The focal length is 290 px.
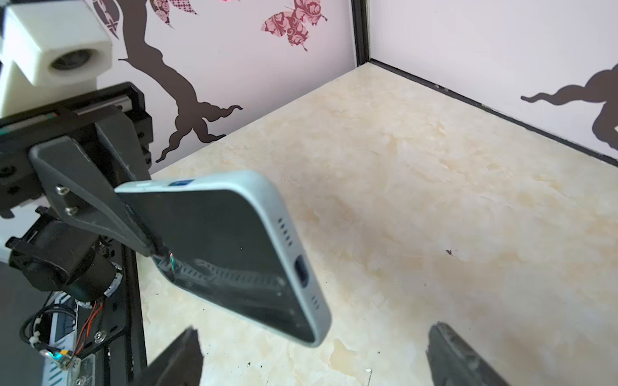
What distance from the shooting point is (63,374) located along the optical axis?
40.1 centimetres

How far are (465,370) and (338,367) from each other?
29.8 cm

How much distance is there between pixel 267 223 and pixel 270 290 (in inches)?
1.29

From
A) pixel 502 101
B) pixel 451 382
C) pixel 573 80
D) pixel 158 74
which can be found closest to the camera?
pixel 451 382

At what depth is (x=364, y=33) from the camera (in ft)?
2.65

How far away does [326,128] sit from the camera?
64.5cm

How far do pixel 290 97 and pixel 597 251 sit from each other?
71.2cm

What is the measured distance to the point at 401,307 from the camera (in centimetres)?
36.1

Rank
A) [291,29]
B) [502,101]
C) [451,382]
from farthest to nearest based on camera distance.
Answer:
[291,29] → [502,101] → [451,382]

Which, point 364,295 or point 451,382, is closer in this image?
point 451,382

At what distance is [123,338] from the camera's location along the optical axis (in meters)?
0.42

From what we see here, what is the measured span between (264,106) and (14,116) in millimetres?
666

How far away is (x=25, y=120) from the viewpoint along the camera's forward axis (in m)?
0.17

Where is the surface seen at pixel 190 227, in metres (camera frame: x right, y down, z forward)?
(-0.052, 0.014, 0.129)

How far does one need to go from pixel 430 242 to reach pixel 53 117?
0.42m

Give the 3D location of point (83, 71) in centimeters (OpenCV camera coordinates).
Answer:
(-11.3, -5.8, 14.4)

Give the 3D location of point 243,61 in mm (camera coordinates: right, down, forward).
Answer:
(-164, -313, 713)

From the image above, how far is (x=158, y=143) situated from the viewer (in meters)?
0.72

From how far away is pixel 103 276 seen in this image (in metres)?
0.44

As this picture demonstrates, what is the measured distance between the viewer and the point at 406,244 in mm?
415

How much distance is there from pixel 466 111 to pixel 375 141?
19.9 cm

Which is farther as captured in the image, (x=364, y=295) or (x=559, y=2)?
(x=559, y=2)

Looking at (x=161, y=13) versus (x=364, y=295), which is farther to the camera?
(x=161, y=13)
